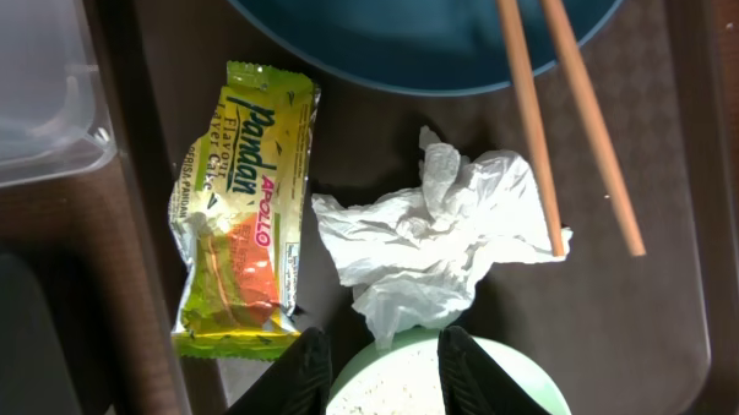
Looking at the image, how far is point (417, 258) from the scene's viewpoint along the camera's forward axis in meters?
0.183

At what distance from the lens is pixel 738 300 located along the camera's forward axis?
8.54 inches

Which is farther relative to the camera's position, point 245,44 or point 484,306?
point 484,306

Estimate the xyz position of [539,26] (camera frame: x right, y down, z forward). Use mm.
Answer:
(75, -80, 172)

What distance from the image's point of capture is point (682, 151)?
0.719 feet

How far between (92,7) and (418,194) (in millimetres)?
157

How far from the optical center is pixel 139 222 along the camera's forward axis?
0.172m

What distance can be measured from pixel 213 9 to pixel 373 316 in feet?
0.512

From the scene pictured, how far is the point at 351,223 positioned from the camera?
0.603ft

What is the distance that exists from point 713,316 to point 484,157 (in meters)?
0.178

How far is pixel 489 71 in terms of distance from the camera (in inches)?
6.60

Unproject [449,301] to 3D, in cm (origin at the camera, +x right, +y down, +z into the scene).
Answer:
(3.5, 4.1, 17.2)

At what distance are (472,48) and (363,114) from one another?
6.2 centimetres

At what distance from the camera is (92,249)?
179 millimetres

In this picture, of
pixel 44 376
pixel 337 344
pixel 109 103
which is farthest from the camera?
pixel 337 344

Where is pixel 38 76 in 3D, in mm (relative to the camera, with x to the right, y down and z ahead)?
(-136, -54, 166)

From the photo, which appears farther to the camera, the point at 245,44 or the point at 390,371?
the point at 245,44

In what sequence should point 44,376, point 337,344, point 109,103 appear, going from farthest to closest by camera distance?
point 337,344 > point 109,103 > point 44,376

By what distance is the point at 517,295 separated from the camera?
8.24 inches

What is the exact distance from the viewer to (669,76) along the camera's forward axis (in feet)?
0.707

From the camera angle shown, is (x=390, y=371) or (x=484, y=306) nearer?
(x=390, y=371)

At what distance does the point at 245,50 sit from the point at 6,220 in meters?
0.127

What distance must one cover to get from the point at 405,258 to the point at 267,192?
7.0 cm
